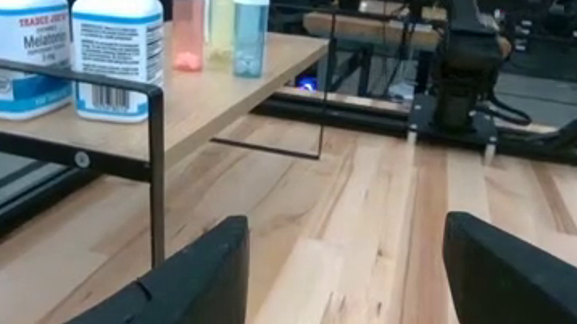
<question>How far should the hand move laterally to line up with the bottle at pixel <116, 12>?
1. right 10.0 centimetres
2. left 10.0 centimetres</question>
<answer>2. left 10.0 centimetres</answer>
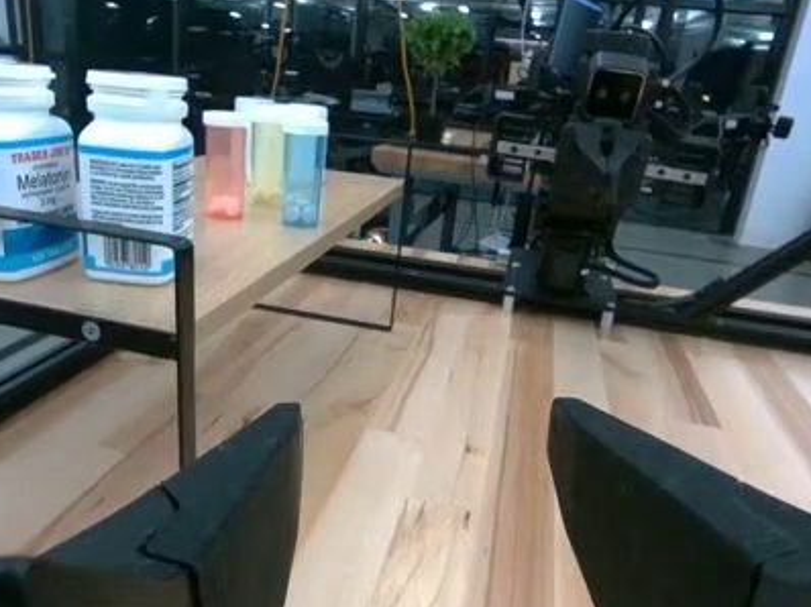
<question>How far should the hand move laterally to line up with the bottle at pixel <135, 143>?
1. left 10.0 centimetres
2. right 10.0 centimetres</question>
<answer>1. left 10.0 centimetres</answer>
